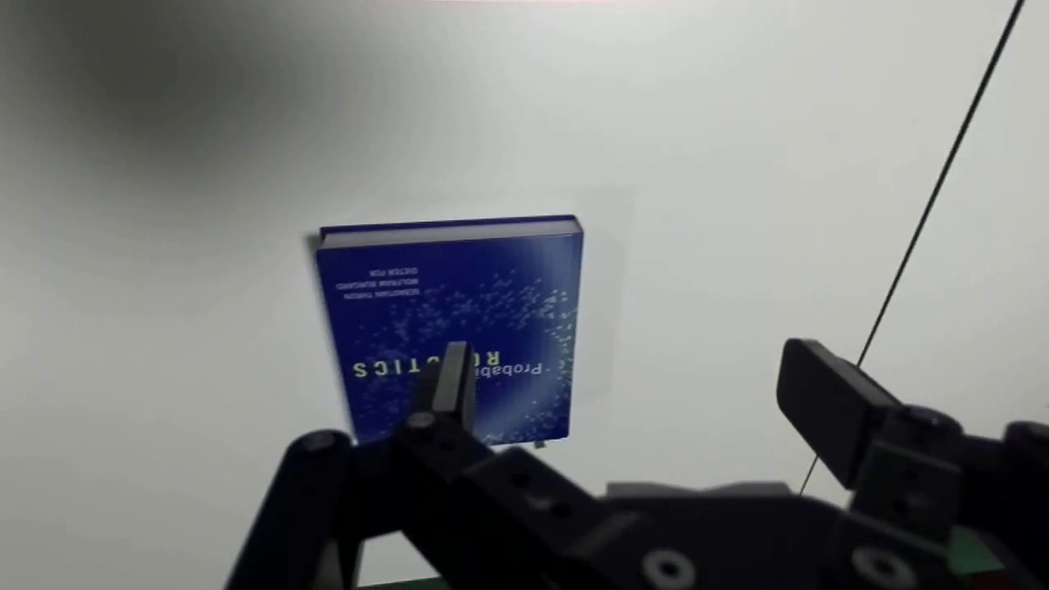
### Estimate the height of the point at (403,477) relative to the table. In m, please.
~0.346 m.

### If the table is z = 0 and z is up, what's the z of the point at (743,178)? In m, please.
~0.000 m.

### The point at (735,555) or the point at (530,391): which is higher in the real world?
The point at (735,555).

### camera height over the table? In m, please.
~0.421 m.

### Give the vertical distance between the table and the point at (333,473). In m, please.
~0.352 m.

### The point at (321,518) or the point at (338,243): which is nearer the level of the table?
The point at (338,243).

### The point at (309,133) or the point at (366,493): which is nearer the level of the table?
The point at (309,133).

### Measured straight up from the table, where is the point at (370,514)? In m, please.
~0.348 m.

